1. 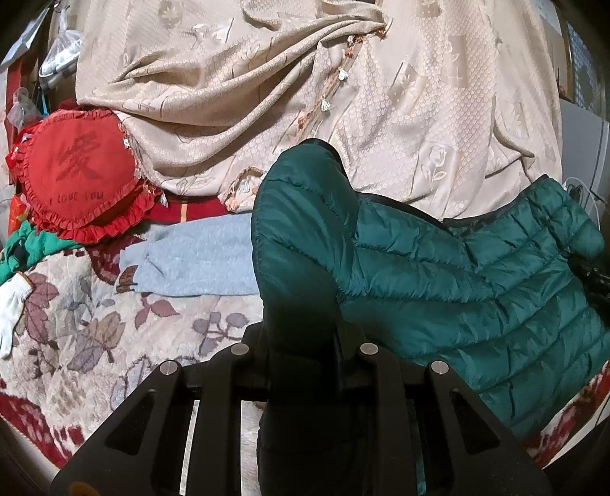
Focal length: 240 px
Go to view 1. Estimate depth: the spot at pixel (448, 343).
5.6 inches
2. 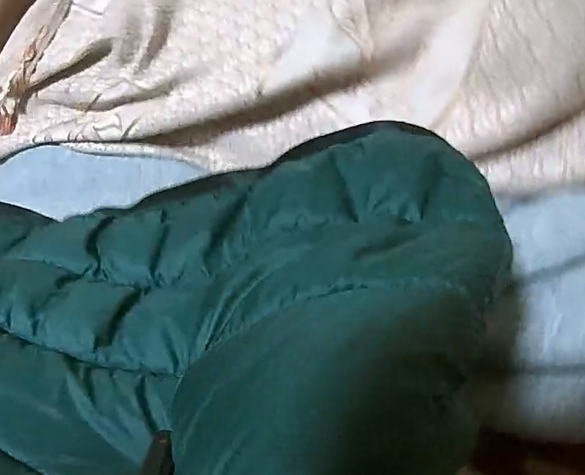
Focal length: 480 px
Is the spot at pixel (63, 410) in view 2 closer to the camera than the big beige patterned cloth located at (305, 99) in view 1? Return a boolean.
True
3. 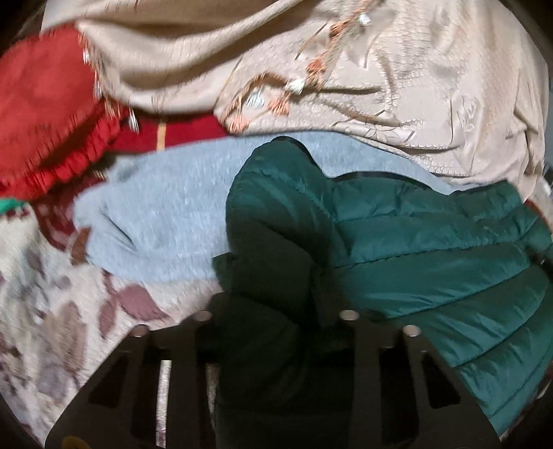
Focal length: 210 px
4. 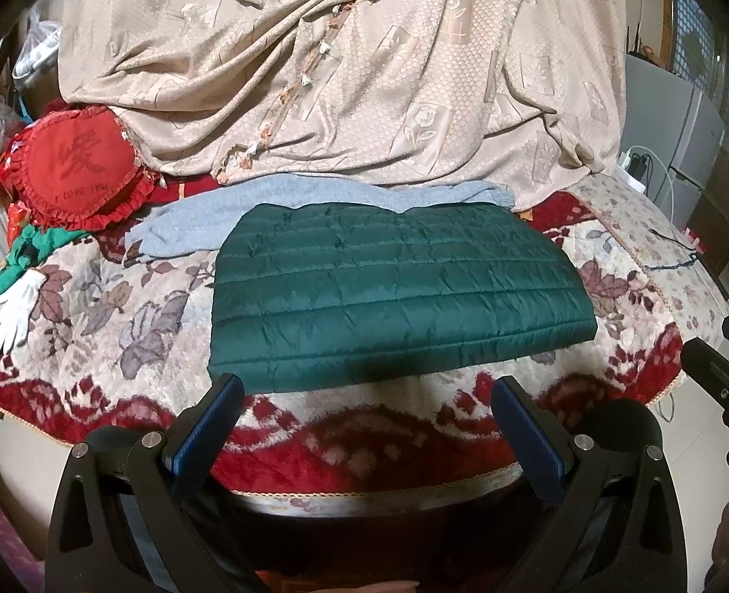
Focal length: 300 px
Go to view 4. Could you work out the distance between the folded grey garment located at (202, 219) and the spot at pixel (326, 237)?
12.1 inches
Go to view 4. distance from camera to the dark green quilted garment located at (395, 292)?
10.7 inches
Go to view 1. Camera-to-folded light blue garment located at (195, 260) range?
13.7 inches
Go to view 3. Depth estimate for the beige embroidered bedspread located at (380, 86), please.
9.2 inches
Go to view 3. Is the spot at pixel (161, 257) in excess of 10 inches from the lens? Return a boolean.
False
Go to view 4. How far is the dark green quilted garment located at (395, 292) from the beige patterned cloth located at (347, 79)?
20.1 inches
